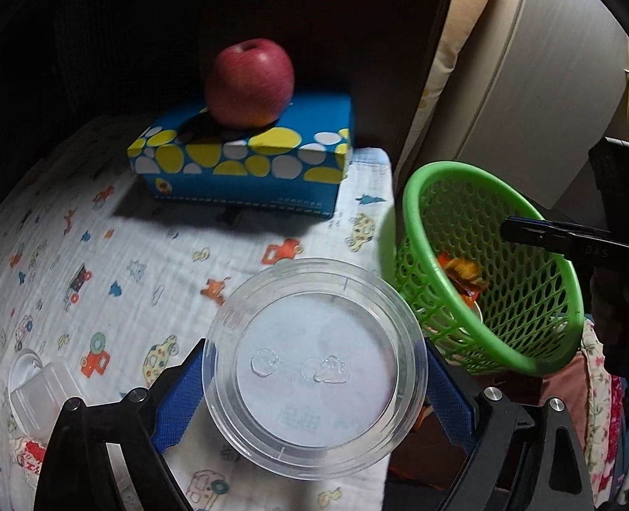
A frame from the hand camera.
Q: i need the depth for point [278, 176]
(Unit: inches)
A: 8.7
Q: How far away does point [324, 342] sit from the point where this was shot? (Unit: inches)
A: 4.1
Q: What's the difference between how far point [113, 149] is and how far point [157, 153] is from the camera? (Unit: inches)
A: 5.4
